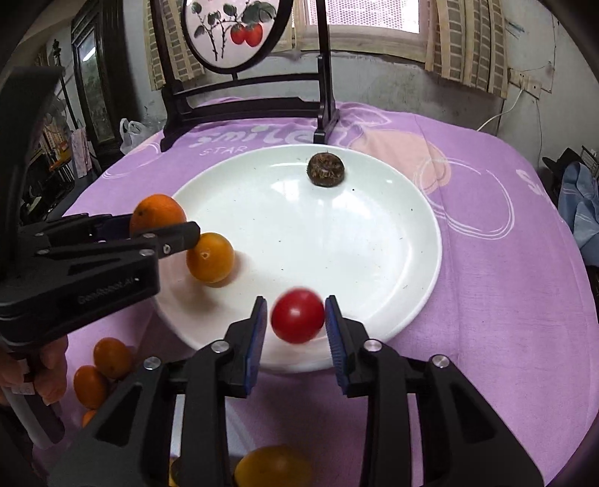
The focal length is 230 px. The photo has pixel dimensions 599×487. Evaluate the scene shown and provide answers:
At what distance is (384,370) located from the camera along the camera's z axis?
6.1cm

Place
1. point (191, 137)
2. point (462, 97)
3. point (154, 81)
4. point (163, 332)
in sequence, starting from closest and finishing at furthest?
point (163, 332), point (191, 137), point (462, 97), point (154, 81)

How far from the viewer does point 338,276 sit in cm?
17.1

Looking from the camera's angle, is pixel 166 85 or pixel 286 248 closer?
pixel 286 248

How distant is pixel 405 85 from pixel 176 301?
39.42 inches

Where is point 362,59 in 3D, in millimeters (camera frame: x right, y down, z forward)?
(256, -726, 656)

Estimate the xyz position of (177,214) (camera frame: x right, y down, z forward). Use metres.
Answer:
(-0.080, -0.021, 0.139)

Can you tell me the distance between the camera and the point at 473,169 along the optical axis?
0.786 feet

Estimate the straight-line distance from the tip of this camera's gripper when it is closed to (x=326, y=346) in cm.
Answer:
2.8

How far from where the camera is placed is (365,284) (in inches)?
6.41

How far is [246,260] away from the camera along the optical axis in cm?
18.9

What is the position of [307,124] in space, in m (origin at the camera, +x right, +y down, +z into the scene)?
(0.019, -0.214, 0.371)

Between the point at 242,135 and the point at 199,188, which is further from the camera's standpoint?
the point at 242,135

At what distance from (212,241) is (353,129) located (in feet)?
1.028

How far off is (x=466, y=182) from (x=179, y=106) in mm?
558

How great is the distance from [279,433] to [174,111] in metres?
0.562

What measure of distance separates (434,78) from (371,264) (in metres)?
0.922

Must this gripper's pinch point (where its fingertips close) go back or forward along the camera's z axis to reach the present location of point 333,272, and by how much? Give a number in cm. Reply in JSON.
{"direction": "forward", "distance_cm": 4.5}

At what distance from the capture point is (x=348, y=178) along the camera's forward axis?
0.247 meters

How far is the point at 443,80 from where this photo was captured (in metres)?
0.587

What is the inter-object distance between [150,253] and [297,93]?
102.2cm

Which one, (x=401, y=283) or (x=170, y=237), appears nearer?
(x=170, y=237)

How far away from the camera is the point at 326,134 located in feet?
1.055

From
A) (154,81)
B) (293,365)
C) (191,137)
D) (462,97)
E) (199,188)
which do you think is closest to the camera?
(293,365)

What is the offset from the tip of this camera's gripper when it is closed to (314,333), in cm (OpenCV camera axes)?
(0.8, 0.7, -2.2)

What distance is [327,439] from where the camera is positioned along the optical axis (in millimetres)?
100

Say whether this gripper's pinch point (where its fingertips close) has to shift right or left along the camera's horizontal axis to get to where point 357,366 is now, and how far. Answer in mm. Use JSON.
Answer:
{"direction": "right", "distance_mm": 19}
